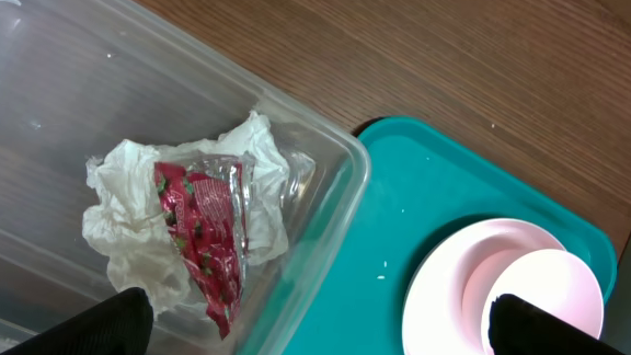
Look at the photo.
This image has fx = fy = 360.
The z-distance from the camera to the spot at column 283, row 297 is 11.6 inches.
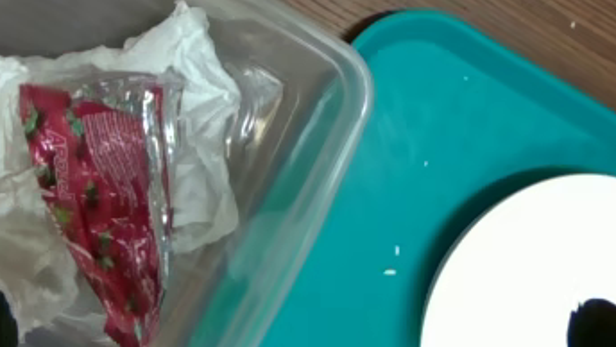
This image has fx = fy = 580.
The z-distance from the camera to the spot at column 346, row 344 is 13.0 inches.
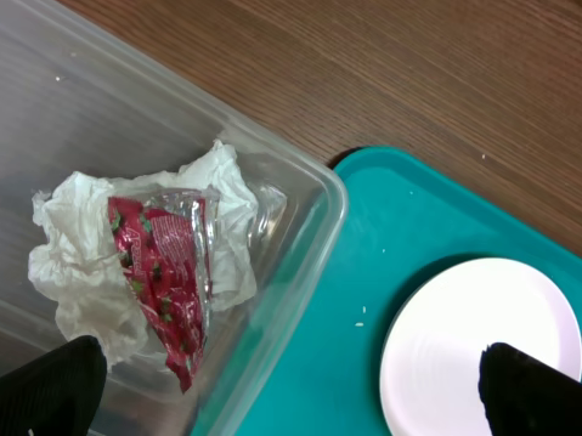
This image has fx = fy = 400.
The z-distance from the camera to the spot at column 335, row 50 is 12.3 inches.
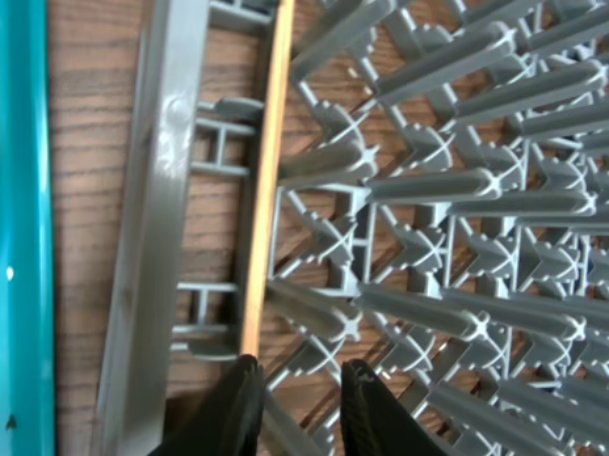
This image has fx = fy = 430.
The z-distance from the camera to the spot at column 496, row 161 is 9.7 inches.
